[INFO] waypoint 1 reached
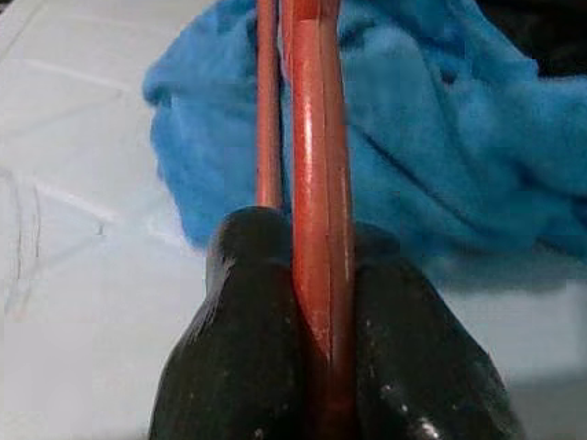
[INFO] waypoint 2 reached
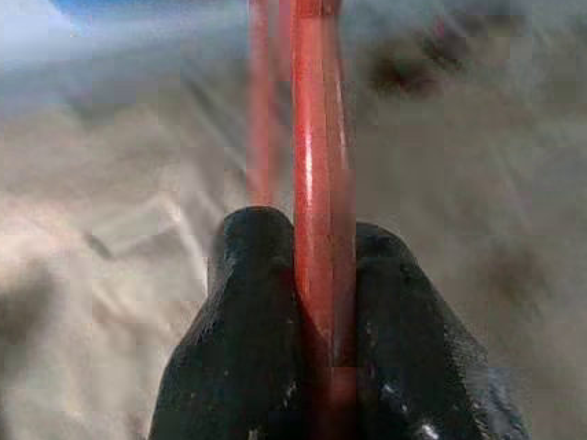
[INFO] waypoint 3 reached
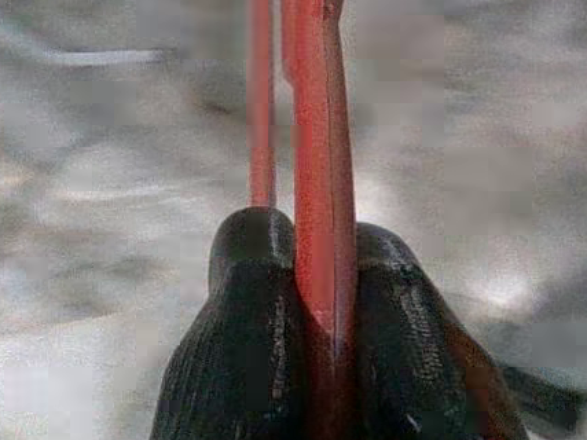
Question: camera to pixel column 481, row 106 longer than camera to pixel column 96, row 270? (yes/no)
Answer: yes

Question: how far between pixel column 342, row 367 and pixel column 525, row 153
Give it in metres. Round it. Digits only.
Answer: 0.94

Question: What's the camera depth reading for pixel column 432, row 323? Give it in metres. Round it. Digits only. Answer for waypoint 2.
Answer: 0.07

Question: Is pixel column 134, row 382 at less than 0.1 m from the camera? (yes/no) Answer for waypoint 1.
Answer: no

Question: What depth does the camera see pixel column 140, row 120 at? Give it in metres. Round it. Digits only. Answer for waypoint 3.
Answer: 0.92

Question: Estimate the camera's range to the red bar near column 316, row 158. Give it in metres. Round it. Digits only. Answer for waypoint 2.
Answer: 0.07

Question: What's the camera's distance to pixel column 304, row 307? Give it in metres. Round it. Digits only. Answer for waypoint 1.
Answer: 0.07

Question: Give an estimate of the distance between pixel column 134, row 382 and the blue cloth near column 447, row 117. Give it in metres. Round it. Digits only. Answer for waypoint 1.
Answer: 0.12

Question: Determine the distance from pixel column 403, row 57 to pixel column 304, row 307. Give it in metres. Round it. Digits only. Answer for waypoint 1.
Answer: 0.13

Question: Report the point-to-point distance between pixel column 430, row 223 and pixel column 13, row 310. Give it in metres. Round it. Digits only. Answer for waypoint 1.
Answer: 0.14

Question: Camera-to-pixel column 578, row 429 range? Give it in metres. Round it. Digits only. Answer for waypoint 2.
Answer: 0.91

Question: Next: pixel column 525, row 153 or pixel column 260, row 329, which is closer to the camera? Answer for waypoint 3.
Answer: pixel column 260, row 329

